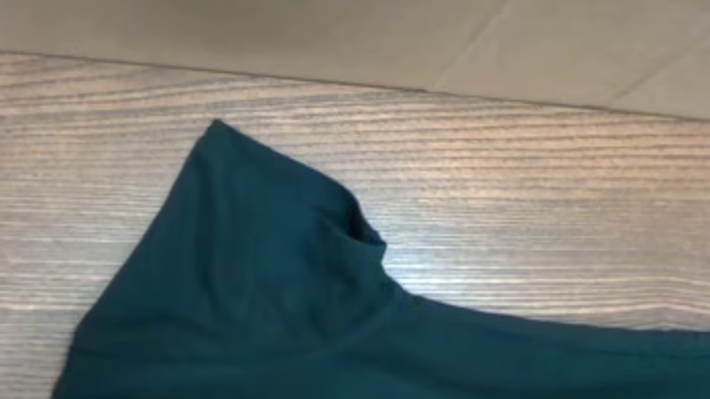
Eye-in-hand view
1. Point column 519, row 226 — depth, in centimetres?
Roughly 47.0 centimeters.
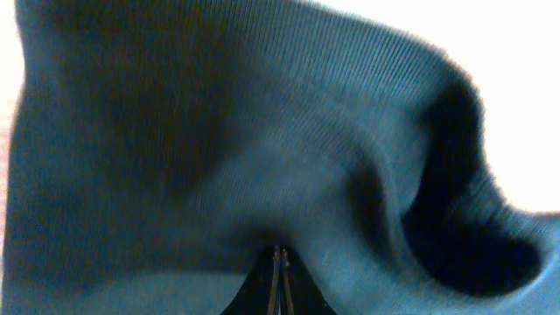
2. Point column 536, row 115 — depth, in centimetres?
Roughly 10.5 centimeters.
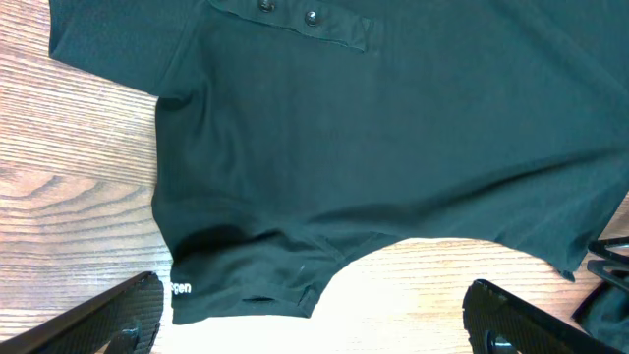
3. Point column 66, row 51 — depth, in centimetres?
Roughly 22.4 centimeters.
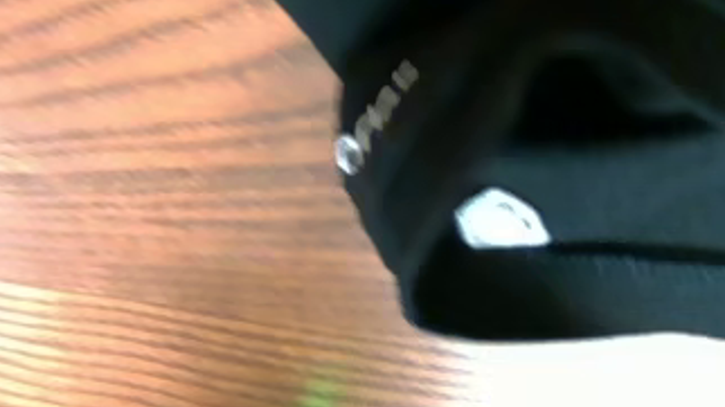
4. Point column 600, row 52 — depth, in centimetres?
Roughly 11.4 centimeters.
